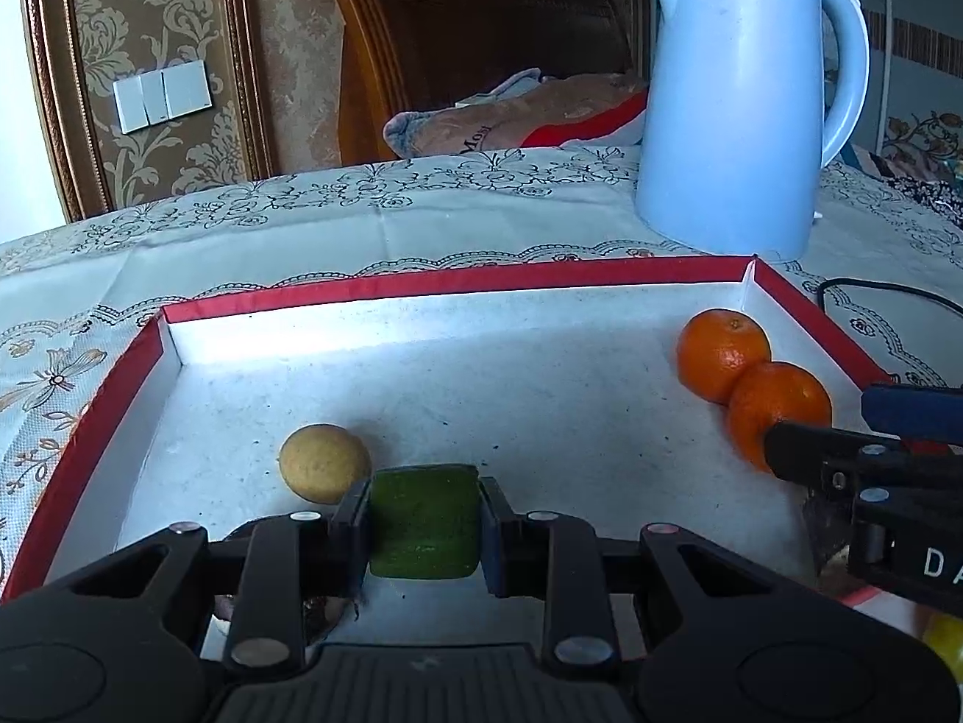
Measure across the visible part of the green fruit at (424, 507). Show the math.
True size ≈ 3.0 cm
Opposite edges: (424, 465), (424, 579)
Size in the image = 579 − 465 = 114 px
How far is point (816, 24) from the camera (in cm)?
25.9
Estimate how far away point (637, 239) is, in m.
0.369
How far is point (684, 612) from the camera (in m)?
0.064
